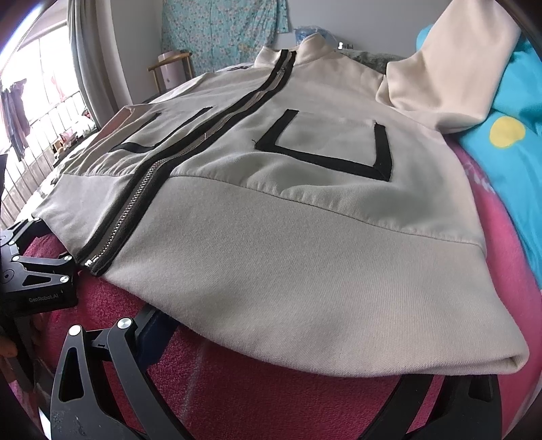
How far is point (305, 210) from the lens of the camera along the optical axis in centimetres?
11.9

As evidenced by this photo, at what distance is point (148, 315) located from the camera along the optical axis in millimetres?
75

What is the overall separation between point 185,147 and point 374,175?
0.177 m

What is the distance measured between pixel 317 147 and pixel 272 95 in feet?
0.586

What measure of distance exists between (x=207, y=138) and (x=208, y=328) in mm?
183

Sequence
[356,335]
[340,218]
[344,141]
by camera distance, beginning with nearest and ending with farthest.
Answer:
[356,335] < [340,218] < [344,141]

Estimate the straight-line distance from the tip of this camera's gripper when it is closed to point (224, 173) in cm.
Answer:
7.9

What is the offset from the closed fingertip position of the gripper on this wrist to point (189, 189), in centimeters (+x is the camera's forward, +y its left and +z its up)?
(0.2, 5.8, 5.9)

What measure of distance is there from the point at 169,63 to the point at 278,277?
6.448 feet

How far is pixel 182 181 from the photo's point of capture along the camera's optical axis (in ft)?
0.445

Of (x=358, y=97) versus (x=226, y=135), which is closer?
(x=226, y=135)

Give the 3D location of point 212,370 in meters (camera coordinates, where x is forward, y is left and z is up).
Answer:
(0.078, 0.029, -0.070)

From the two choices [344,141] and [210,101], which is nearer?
[344,141]

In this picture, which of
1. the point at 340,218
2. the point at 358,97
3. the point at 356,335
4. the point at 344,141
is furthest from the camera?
the point at 358,97

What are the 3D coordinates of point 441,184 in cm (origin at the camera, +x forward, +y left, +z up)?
(13.6, -14.6, 3.4)

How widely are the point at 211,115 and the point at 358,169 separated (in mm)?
207

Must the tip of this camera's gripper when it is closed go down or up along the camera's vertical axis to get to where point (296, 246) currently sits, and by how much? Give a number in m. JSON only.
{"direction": "up", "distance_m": 0.025}

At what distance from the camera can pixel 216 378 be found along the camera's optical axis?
7.5cm

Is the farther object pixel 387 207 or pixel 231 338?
pixel 387 207

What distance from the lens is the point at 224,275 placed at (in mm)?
92

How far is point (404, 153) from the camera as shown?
0.548ft

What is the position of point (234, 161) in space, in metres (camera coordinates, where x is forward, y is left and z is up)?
(0.142, 0.028, 0.044)

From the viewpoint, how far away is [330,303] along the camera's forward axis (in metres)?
0.082

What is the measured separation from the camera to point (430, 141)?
183 millimetres

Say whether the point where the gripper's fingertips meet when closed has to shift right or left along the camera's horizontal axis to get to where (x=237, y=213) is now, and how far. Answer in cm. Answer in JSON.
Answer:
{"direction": "left", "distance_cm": 2.2}

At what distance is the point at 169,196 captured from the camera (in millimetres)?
128

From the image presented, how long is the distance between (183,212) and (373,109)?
0.942 ft
